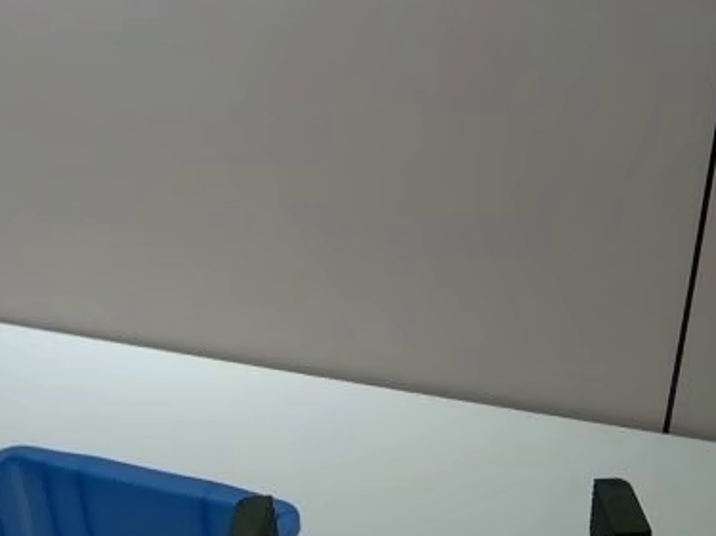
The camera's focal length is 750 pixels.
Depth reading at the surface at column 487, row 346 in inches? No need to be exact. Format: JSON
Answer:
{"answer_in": 23}
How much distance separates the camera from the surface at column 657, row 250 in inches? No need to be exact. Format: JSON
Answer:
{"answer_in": 20}
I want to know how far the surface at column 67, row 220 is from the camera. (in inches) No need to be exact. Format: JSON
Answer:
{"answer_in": 26}
